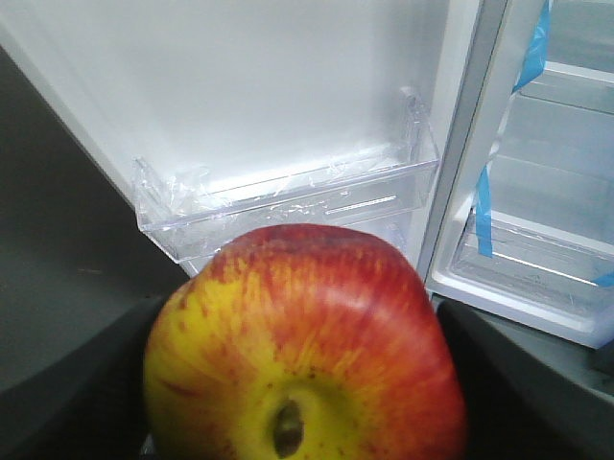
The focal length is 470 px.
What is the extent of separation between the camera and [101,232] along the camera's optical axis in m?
1.25

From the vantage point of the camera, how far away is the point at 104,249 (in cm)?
123.1

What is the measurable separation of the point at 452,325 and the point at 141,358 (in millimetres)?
70

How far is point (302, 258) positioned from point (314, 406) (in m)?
0.03

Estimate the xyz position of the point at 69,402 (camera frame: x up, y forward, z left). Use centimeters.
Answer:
(-2.8, 7.2, 3.6)

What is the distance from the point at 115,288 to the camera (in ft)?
3.77

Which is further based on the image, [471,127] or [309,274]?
[471,127]

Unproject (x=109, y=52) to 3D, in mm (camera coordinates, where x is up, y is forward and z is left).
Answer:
(134, 392, 163)

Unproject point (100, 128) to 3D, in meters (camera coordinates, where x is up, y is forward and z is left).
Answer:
(0.073, 0.406, 0.177)

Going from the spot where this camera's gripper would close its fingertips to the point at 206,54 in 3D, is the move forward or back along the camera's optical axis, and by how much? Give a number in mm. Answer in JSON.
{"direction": "forward", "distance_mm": 297}

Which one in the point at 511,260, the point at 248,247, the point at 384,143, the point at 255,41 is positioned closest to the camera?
the point at 248,247

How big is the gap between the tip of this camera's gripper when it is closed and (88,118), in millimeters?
338

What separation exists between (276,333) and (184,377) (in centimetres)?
1.9

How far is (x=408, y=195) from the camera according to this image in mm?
544

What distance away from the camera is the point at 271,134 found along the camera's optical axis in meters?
0.52

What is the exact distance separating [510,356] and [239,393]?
5.2cm

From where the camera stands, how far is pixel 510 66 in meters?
0.40

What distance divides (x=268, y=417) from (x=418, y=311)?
0.04m

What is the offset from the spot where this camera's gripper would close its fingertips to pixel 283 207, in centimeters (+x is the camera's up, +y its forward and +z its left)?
(3.9, 39.1, 2.8)

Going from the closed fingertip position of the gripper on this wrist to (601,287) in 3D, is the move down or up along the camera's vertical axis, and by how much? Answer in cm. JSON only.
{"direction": "down", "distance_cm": 9.6}

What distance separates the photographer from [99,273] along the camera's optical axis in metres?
1.20

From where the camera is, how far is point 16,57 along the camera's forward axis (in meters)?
0.33

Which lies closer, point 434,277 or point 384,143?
point 384,143

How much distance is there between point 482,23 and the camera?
0.43 meters

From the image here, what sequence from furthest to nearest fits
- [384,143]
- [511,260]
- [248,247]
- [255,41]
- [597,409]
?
1. [511,260]
2. [384,143]
3. [255,41]
4. [248,247]
5. [597,409]

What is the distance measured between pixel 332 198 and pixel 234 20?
0.21 metres

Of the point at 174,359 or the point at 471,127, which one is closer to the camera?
the point at 174,359
